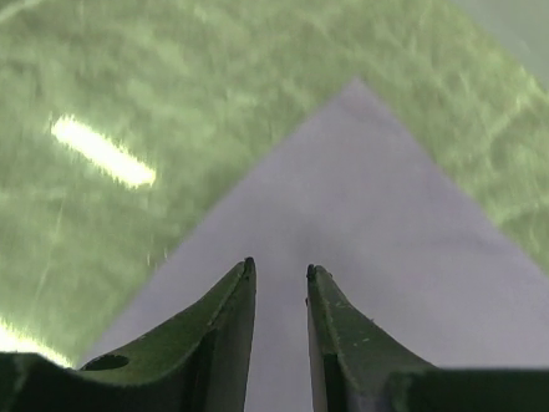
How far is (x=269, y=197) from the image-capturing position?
0.859 ft

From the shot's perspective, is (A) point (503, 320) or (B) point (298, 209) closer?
(B) point (298, 209)

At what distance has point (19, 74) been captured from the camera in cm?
23.6

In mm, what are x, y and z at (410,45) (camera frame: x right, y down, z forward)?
(78, -92, 276)

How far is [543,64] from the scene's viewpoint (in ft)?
0.950

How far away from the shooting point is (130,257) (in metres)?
0.248

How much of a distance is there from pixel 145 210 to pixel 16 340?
86mm

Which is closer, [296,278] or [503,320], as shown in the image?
[296,278]

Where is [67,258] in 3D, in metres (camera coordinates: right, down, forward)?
(-0.101, 0.026, 0.242)

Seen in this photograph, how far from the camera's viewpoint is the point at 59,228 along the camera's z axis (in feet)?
0.790

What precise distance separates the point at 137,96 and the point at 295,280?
0.412 ft

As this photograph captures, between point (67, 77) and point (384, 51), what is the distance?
0.167m

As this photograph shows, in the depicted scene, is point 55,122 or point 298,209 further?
point 298,209

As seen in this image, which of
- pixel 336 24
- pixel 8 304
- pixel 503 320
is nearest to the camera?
pixel 8 304

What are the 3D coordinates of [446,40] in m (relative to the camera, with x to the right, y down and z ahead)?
(0.101, -0.097, 0.281)

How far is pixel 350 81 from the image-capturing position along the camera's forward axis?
0.885 feet

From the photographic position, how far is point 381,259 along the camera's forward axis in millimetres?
276

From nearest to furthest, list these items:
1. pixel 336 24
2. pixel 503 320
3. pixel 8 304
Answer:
pixel 8 304
pixel 336 24
pixel 503 320

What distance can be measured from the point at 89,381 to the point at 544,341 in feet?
1.080

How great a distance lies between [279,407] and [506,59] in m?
0.245

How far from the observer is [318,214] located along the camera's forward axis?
0.878 feet

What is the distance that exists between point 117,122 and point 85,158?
0.077 ft

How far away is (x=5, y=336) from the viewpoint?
23.7 centimetres
